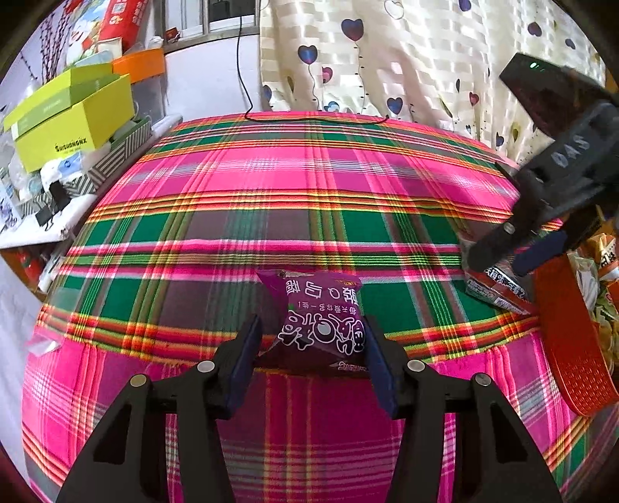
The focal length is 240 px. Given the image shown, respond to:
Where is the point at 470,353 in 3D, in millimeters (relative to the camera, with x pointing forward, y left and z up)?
(121, -107, -61)

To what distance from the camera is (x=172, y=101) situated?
488 mm

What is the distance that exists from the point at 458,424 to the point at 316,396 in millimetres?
73

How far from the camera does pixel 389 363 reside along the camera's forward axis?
3.02 inches

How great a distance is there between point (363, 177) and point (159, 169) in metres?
0.264

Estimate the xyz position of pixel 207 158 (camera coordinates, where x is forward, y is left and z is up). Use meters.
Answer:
(0.273, 0.132, 0.133)

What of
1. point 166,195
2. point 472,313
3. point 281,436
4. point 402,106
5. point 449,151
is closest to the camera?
point 281,436

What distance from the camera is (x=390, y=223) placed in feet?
0.651

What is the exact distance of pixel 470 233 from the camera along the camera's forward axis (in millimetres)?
198

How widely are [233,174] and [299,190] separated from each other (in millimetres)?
82

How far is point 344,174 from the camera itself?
0.818 feet

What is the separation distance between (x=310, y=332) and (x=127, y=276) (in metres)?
0.156

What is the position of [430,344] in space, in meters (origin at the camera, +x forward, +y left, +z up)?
(0.127, -0.076, -0.053)

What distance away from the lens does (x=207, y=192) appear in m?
0.219

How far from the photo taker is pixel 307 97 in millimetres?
442

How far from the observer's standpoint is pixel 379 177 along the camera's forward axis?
250mm

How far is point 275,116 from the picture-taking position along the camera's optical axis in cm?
40.0

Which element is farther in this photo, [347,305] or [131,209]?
[131,209]

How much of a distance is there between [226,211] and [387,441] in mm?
208

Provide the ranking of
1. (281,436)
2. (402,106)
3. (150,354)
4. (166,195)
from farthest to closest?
(402,106)
(166,195)
(150,354)
(281,436)

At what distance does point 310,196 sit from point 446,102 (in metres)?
0.541

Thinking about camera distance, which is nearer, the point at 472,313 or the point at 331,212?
the point at 472,313

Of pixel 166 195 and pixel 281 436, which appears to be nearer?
pixel 281 436
